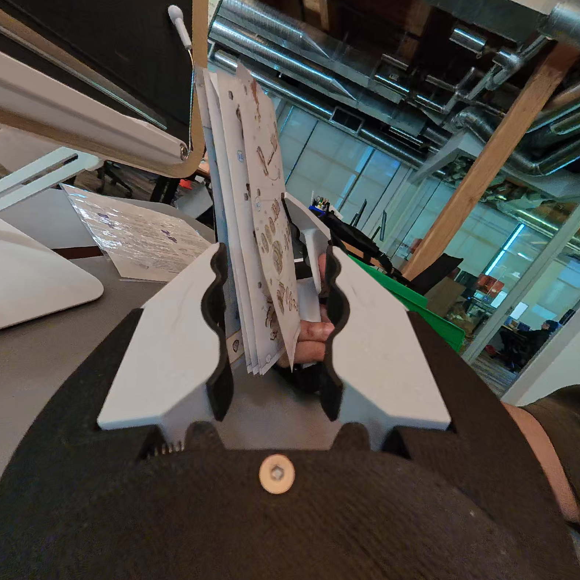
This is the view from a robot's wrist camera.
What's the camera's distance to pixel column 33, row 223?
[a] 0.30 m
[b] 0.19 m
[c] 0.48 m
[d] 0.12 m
a
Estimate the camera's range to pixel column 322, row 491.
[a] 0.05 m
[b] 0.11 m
a
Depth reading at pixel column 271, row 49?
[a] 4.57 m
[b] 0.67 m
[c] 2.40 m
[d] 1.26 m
a
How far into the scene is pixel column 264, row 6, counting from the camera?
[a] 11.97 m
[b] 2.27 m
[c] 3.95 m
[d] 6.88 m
c
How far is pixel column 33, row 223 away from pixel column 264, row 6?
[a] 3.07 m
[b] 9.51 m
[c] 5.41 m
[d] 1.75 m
c
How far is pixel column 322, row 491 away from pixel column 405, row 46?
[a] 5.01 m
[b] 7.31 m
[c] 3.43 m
a
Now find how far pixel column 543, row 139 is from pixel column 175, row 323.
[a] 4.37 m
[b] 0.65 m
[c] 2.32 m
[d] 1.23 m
a
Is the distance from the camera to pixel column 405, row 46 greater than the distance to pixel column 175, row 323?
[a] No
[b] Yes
b
